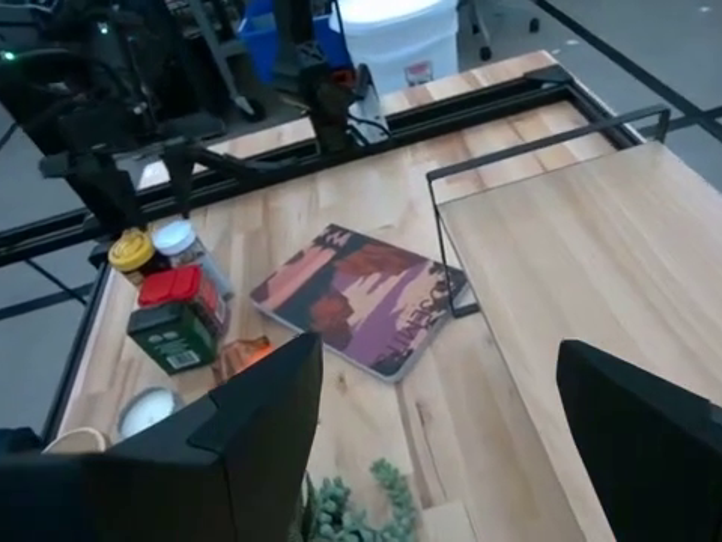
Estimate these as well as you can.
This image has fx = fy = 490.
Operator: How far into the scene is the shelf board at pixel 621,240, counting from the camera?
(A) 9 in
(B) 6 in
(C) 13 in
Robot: (C) 13 in
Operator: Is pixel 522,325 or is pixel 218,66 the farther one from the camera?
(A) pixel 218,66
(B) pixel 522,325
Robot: (A) pixel 218,66
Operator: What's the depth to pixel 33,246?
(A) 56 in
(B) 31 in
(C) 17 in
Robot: (B) 31 in
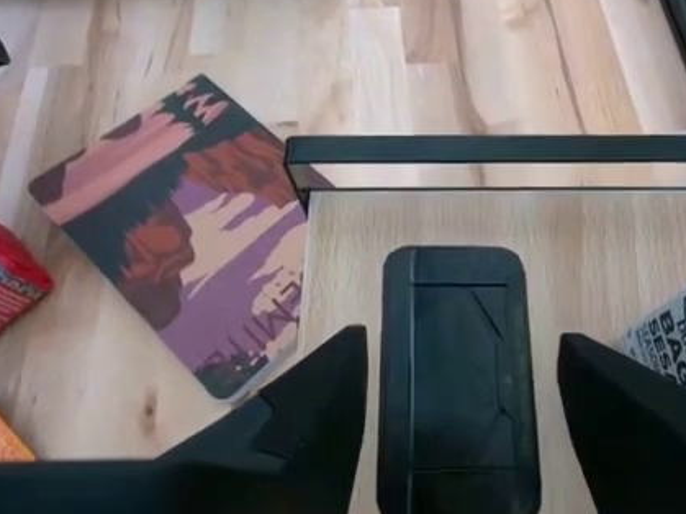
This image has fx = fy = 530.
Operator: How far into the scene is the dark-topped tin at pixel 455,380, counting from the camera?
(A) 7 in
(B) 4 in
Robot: (B) 4 in
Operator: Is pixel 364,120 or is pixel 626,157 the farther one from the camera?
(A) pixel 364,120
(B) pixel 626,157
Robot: (A) pixel 364,120
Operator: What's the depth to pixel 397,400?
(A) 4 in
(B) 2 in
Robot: (A) 4 in
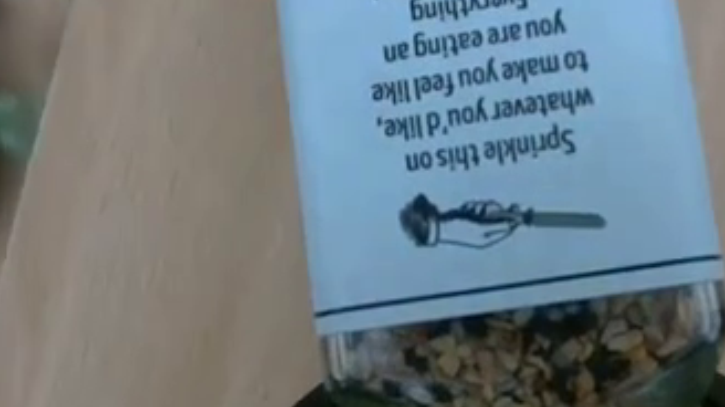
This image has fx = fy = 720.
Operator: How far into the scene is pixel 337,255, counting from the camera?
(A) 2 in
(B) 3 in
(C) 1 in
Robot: (B) 3 in
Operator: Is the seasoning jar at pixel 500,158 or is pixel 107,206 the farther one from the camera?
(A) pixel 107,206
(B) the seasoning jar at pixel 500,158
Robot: (A) pixel 107,206
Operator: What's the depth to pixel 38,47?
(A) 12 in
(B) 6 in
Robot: (A) 12 in
